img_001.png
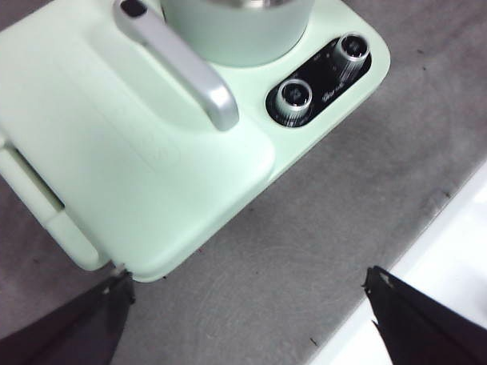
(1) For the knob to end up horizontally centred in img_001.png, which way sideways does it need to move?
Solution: left
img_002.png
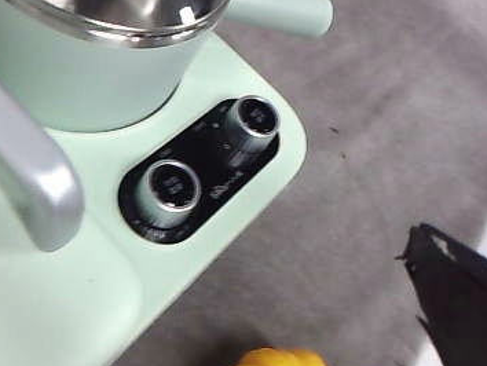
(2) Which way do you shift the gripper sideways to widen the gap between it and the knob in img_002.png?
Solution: right
